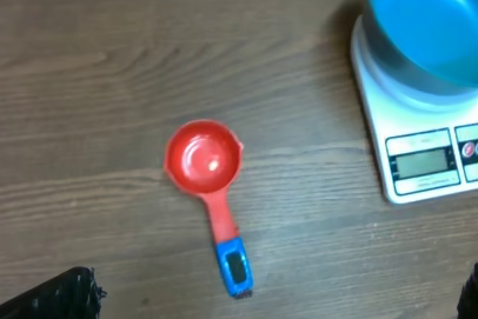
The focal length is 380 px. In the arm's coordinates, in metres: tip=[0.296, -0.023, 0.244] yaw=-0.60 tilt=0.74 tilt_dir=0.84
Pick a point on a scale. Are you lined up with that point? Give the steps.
Scale: at (446, 137)
Spot straight below the gripper: (248, 270)
Offset right in the image ≈ 0.186 m
Offset up in the image ≈ 0.123 m
Image right, in the arm's axes = (cos(yaw), sin(yaw)) = (cos(-0.60), sin(-0.60)) = (0.825, -0.565)
Image up, in the arm's axes = (-sin(yaw), cos(yaw)) = (0.565, 0.825)
Move = offset right × image right + offset up × image up = 0.186 × (0.825, -0.565) + 0.123 × (0.565, 0.825) = (0.223, -0.004) m
New position = tip + move = (0.296, -0.023) + (0.223, -0.004) = (0.519, -0.027) m
Distance to move = √(0.223² + (-0.004)²) = 0.223 m
Lined up (within 0.02 m)? 0.223 ≥ 0.02, so no
